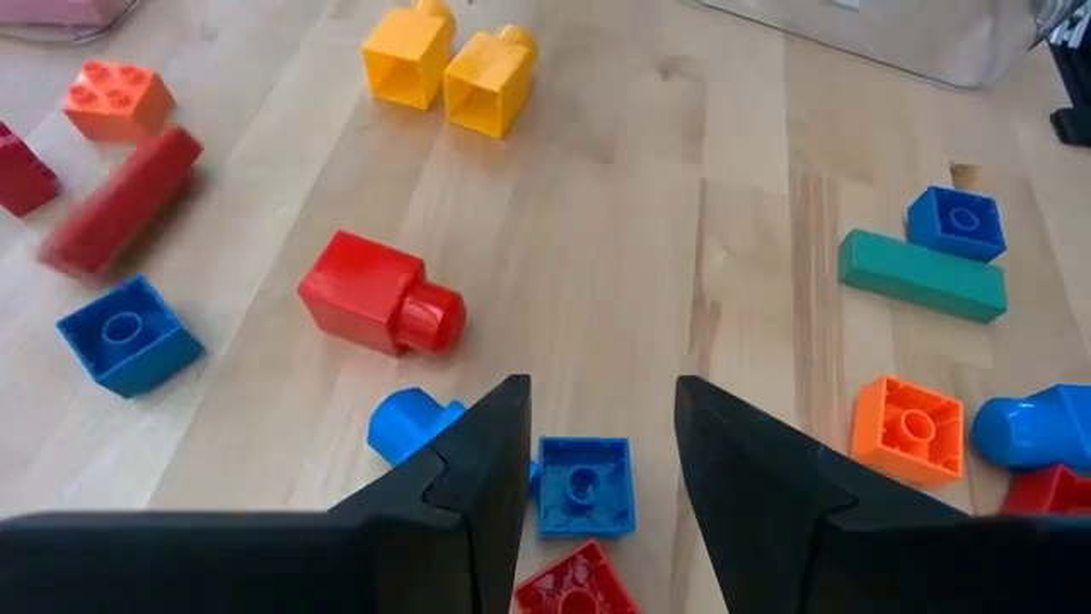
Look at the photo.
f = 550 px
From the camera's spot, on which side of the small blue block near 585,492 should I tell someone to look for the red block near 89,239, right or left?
Left.
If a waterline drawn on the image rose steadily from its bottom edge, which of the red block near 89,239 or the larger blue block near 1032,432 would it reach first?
The larger blue block.
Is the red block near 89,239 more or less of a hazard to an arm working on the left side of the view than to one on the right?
More.
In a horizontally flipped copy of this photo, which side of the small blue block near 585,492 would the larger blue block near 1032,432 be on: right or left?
Left.
